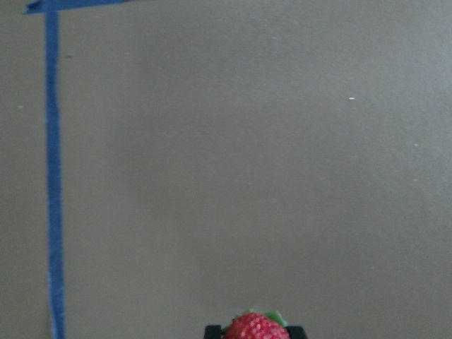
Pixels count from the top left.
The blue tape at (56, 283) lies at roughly 20.3cm from the camera.
